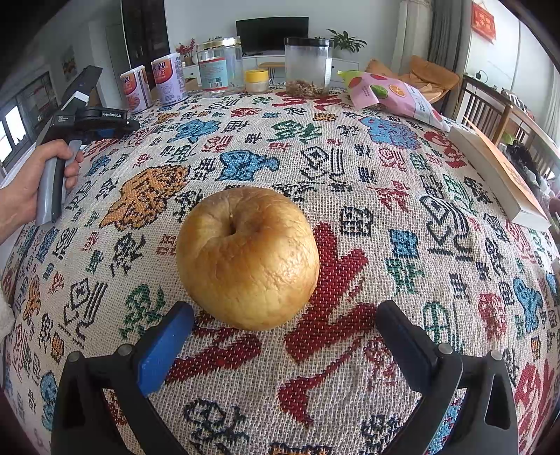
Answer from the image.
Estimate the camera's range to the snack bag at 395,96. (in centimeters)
~25.5 centimeters
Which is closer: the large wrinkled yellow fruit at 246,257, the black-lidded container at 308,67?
The large wrinkled yellow fruit
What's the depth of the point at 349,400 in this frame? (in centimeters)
~8.0 centimeters
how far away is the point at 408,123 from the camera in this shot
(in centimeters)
~27.0 centimeters
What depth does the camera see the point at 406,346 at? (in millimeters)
~69 millimeters
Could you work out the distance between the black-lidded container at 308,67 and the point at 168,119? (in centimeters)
~25.7 centimeters
